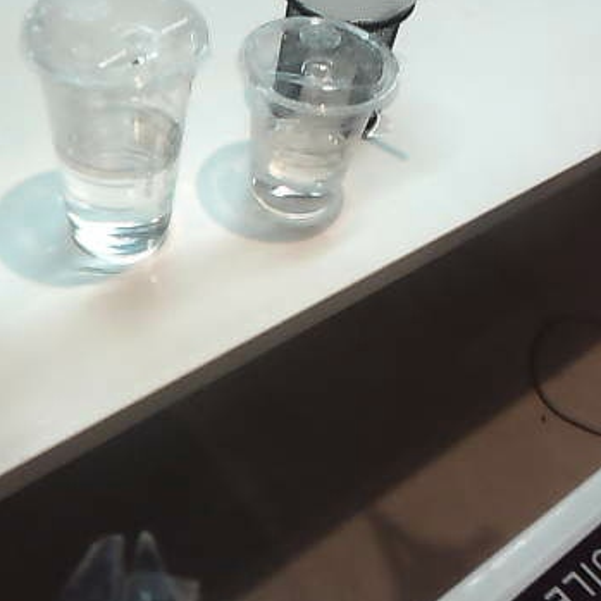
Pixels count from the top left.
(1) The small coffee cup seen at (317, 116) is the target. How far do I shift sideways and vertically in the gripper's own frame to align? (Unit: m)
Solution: The alignment correction needed for the small coffee cup seen at (317, 116) in gripper coordinates is 0.069 metres to the right and 0.063 metres down.
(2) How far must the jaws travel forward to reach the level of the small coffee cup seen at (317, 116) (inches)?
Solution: The forward offset of the small coffee cup seen at (317, 116) from the gripper's fingertips along the gripper's pointing direction is 14.0 inches.
